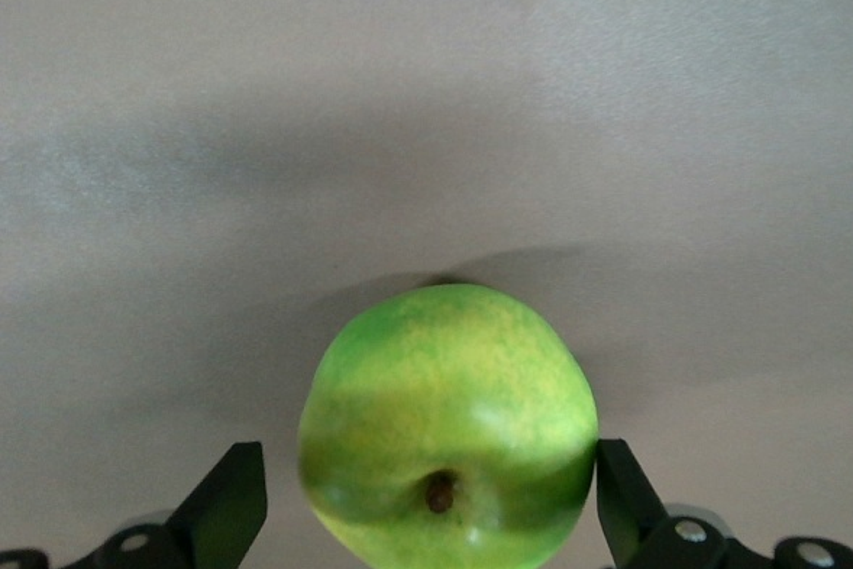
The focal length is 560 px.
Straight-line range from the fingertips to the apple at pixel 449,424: 39 millimeters.
